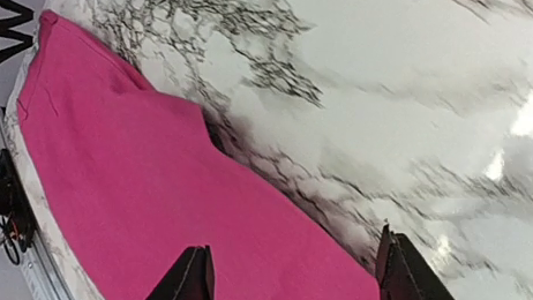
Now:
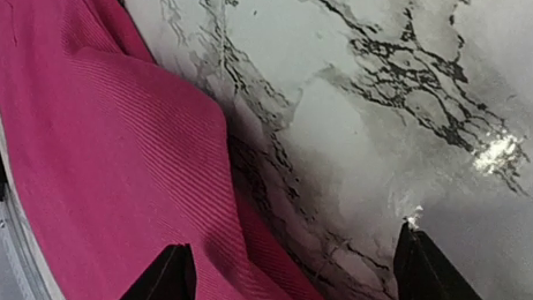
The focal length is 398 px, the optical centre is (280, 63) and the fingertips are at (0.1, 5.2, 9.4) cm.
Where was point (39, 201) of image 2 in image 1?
[80, 211]
